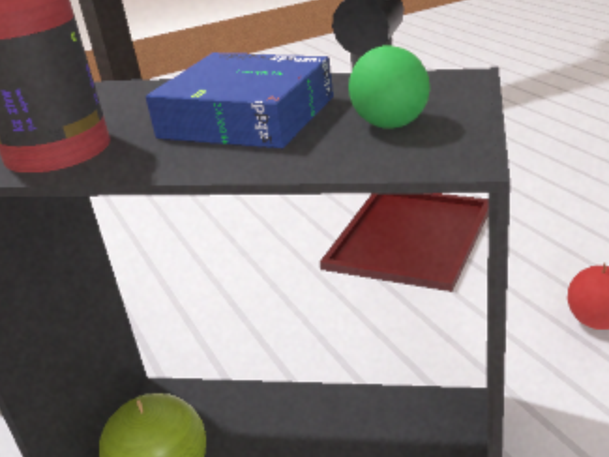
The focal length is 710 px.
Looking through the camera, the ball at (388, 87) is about 35 centimeters away.
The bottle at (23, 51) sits 35 centimeters from the camera.
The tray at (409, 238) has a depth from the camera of 80 centimeters.
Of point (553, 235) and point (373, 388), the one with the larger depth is point (553, 235).
